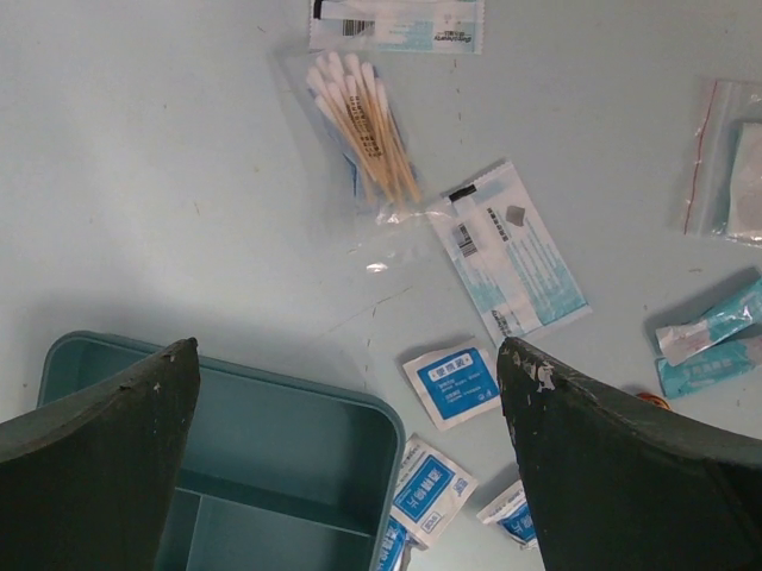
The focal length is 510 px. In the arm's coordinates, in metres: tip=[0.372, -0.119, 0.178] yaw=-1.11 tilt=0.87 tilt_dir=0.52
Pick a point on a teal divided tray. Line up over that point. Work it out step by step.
Teal divided tray: pixel (282, 499)
Going straight down, the gripper lands at: (367, 317)
Error right in the picture ~ -0.052 m
Error up in the picture ~ -0.112 m
Picture right, in the arm's axes = (cos(yaw), sin(yaw)) = (cos(-1.11), sin(-1.11)) = (0.445, -0.896)
Picture up, in the arm's axes = (-sin(yaw), cos(yaw)) = (0.896, 0.445)
Move = error right * picture right + error up * picture up = -0.052 * (0.445, -0.896) + (-0.112) * (0.896, 0.445) = (-0.123, -0.003) m
New position = tip + move = (0.372, -0.119) + (-0.123, -0.003) = (0.249, -0.122) m
Distance to move = sqrt((-0.123)**2 + (-0.003)**2) = 0.123 m
Lined up before moving (within 0.02 m)? 0.123 >= 0.02, so no
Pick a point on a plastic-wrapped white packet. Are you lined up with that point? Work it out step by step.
Plastic-wrapped white packet: pixel (437, 487)
Going straight down, the gripper lands at: (367, 317)
Error right in the picture ~ 0.042 m
Error up in the picture ~ -0.105 m
Picture right, in the arm's axes = (cos(yaw), sin(yaw)) = (cos(-1.11), sin(-1.11)) = (0.445, -0.896)
Picture up, in the arm's axes = (-sin(yaw), cos(yaw)) = (0.896, 0.445)
Move = error right * picture right + error up * picture up = 0.042 * (0.445, -0.896) + (-0.105) * (0.896, 0.445) = (-0.075, -0.084) m
New position = tip + move = (0.372, -0.119) + (-0.075, -0.084) = (0.297, -0.203) m
Distance to move = sqrt((-0.075)**2 + (-0.084)**2) = 0.113 m
Lined up (within 0.02 m)? 0.113 >= 0.02, so no
